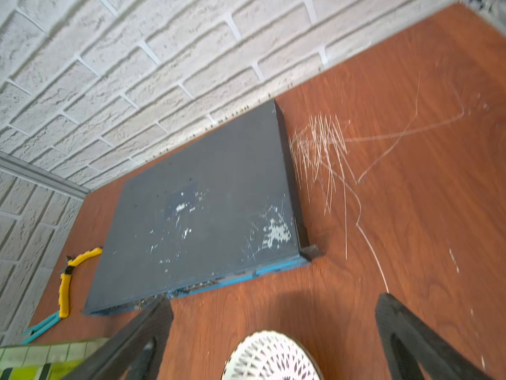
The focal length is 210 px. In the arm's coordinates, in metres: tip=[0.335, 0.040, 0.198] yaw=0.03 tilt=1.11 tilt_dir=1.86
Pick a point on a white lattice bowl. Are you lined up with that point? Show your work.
White lattice bowl: pixel (268, 357)
Spot straight below the gripper: (360, 327)
Offset right in the image ~ -0.101 m
Offset up in the image ~ -0.026 m
Image right, in the arm's axes = (cos(yaw), sin(yaw)) = (cos(0.03), sin(0.03)) = (1.000, 0.030)
Image up, in the arm's axes = (-sin(yaw), cos(yaw)) = (-0.030, 1.000)
Move = offset right * image right + offset up * image up = -0.101 * (1.000, 0.030) + (-0.026) * (-0.030, 1.000) = (-0.100, -0.029) m
Target = tip + move = (0.335, 0.040) + (-0.100, -0.029) = (0.235, 0.011) m
Distance to move = sqrt((-0.100)**2 + (-0.029)**2) = 0.104 m
Lined up (within 0.02 m)? 0.104 >= 0.02, so no
